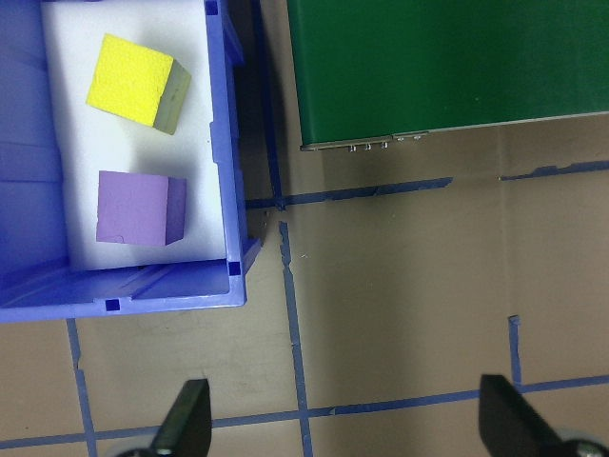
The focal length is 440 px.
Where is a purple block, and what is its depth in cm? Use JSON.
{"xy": [140, 207], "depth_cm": 37.3}
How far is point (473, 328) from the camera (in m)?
0.479
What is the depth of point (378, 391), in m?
0.488
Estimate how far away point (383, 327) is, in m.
0.479
